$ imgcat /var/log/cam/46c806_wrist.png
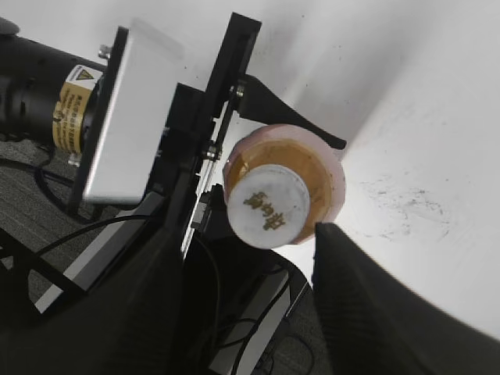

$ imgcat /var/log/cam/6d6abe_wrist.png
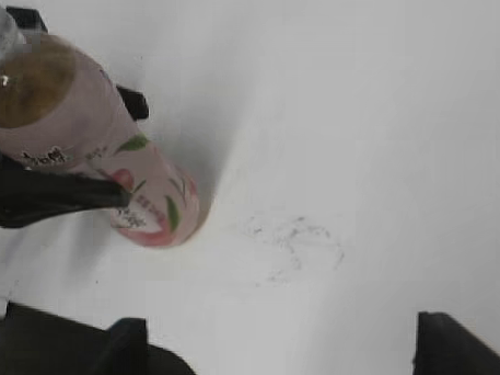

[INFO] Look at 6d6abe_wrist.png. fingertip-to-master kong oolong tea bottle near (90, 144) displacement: 93 mm left / 7 mm up / 168 mm forward.
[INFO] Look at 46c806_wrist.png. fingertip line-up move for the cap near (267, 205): 7 mm right / 5 mm up.
